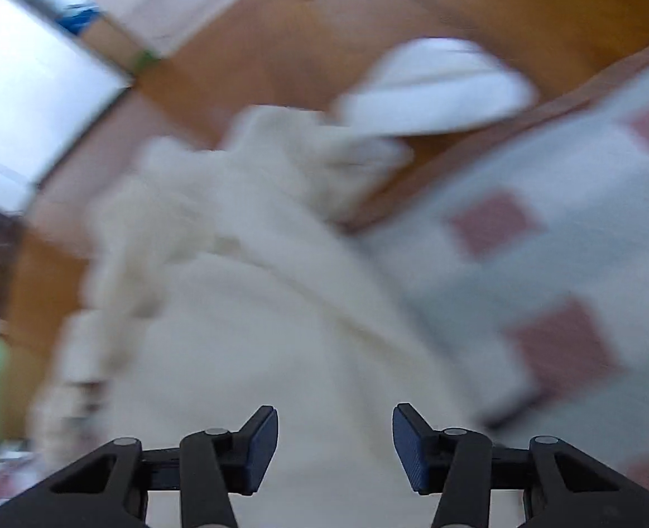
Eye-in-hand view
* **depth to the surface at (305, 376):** 13.2in
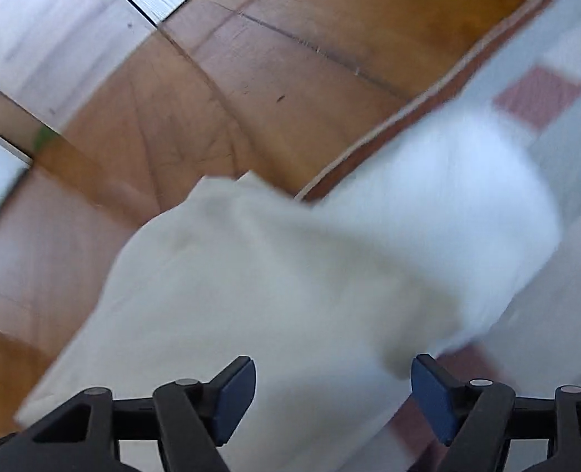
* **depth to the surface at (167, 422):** 3.0in
